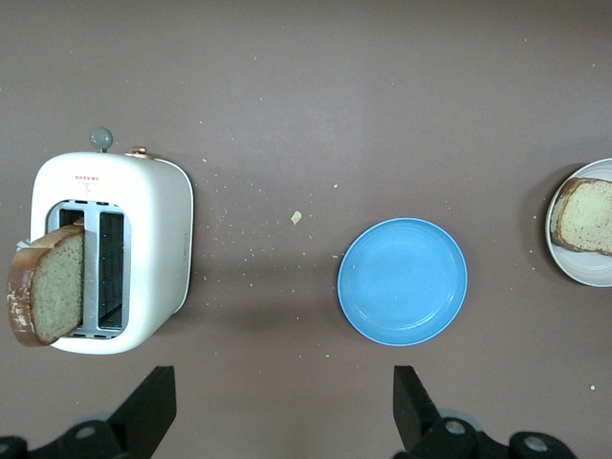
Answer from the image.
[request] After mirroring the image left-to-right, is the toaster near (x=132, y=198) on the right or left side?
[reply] right
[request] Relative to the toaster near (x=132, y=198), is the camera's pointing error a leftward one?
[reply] no
